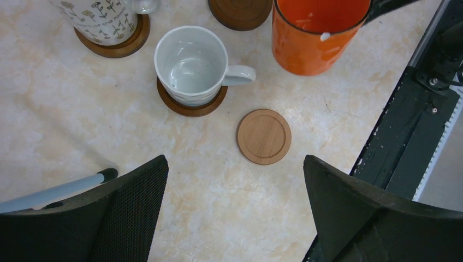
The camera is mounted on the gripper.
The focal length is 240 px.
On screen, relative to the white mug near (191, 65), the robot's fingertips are lower.
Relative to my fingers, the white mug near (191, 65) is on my left.
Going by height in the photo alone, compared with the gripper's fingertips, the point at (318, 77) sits higher.
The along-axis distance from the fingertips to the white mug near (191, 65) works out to 23.3cm.
